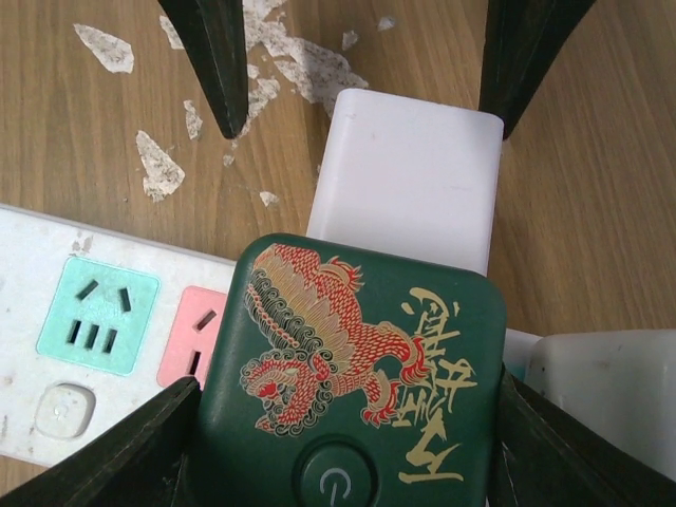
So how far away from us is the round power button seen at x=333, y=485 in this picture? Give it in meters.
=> around 0.072 m
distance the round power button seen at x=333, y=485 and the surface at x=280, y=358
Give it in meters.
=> around 0.024 m
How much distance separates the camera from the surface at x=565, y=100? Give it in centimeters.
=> around 18.6 cm
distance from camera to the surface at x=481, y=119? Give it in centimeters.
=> around 11.3 cm
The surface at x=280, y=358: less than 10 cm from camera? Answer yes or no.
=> yes
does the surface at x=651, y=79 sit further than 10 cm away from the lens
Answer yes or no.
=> yes
